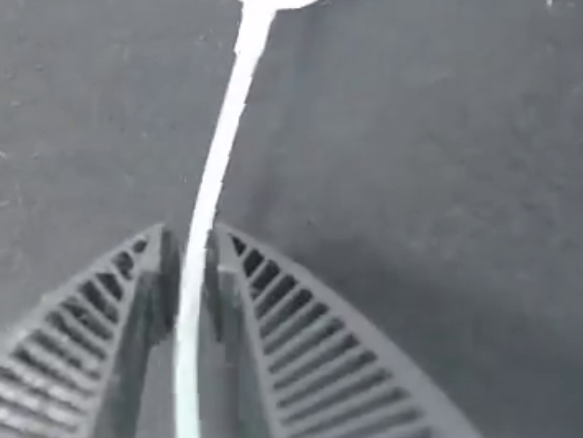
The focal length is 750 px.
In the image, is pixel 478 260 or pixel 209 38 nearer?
pixel 478 260

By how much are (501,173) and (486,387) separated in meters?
0.037

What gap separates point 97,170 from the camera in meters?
0.160

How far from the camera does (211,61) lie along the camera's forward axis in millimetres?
162

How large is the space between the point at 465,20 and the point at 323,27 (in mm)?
29

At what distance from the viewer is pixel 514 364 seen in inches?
5.04

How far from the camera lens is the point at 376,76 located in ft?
0.492

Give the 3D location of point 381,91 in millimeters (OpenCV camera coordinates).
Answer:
(18, -25, 149)

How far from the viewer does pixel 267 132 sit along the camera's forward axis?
152 mm

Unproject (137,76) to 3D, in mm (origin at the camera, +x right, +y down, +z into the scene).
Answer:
(-35, -32, 166)

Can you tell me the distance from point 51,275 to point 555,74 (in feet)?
0.349

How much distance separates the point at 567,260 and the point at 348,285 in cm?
3.7

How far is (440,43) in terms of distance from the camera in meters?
0.149

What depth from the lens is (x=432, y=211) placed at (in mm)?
139

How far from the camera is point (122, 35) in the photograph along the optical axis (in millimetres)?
171

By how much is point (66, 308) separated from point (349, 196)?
0.060 metres

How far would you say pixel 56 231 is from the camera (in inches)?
6.19

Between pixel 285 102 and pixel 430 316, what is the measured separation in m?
0.051

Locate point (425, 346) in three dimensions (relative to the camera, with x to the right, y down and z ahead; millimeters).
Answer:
(23, 21, 132)
